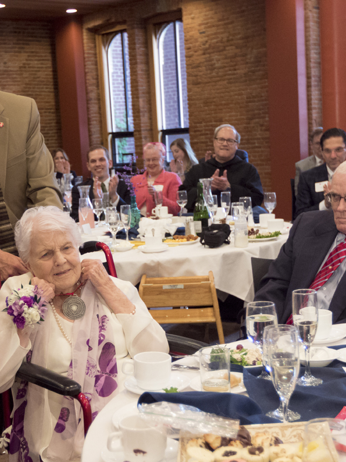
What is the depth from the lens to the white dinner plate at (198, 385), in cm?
149.5
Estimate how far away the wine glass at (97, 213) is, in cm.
460.5
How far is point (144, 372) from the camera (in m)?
1.508
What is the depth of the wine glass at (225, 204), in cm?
471.9
